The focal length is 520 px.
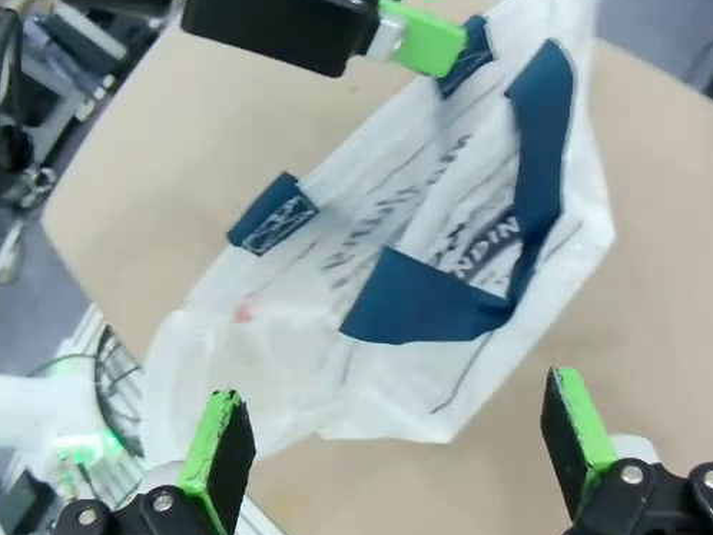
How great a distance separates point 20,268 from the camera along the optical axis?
7.384 ft

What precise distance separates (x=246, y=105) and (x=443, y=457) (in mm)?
482

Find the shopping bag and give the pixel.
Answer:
[407, 256]

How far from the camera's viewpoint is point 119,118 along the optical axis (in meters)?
0.731

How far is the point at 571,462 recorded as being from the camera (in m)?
0.101

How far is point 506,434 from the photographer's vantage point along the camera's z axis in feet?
1.402

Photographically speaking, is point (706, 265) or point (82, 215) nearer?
point (706, 265)

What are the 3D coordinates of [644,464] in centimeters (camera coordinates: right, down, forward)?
(5.7, 3.9, 8.6)

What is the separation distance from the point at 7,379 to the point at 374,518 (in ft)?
1.948

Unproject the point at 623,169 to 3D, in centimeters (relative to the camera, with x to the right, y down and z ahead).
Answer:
(25.6, -9.5, 44.8)

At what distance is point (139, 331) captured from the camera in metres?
0.602

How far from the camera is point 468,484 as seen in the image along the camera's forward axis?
0.427 meters

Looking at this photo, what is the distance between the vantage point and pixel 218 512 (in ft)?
0.327

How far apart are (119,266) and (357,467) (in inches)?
16.06

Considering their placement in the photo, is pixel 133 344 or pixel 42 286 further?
pixel 42 286

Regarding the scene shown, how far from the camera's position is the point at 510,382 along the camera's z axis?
0.438 meters

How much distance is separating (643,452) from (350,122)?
52.6 centimetres

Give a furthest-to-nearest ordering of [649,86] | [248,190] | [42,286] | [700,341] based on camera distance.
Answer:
[42,286] → [248,190] → [649,86] → [700,341]
